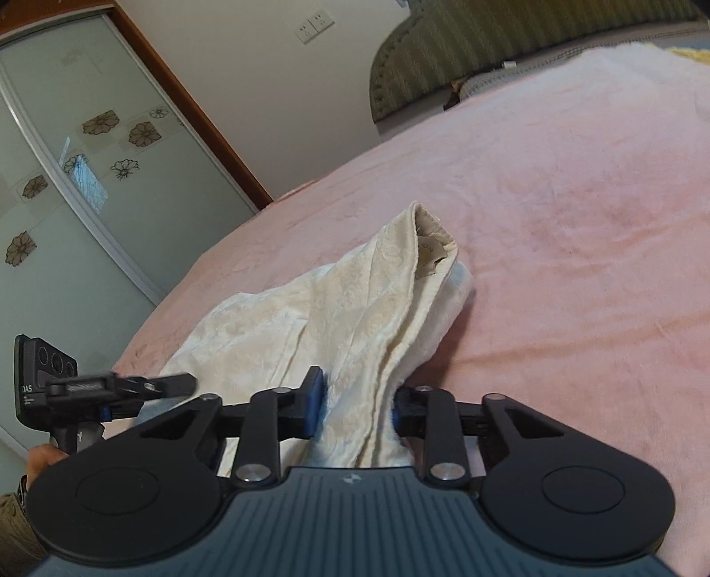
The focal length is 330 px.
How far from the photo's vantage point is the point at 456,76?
1022 millimetres

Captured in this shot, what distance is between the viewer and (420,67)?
1043 mm

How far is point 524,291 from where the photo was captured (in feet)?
0.52

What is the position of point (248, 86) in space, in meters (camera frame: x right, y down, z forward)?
(-0.499, -1.014, 1.296)

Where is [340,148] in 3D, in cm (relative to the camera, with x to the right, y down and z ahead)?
(-5.8, -69.4, 142.3)

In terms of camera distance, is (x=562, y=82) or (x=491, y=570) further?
(x=562, y=82)

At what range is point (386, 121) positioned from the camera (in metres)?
1.27

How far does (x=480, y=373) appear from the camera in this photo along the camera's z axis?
0.470 ft

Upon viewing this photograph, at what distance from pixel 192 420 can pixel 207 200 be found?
1589mm

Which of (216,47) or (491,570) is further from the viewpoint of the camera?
(216,47)

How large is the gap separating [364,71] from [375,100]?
142mm

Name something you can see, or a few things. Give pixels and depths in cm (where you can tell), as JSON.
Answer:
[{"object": "pants", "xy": [355, 310]}, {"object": "label", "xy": [432, 253], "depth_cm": 15.1}, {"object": "pink bed", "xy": [577, 221], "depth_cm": 16.6}]

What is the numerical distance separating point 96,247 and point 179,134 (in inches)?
30.39

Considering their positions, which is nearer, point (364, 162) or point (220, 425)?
point (220, 425)

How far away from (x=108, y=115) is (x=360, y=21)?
1.18m

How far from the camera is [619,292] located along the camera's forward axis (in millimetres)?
118

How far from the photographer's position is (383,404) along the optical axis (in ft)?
0.36

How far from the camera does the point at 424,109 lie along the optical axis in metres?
1.18
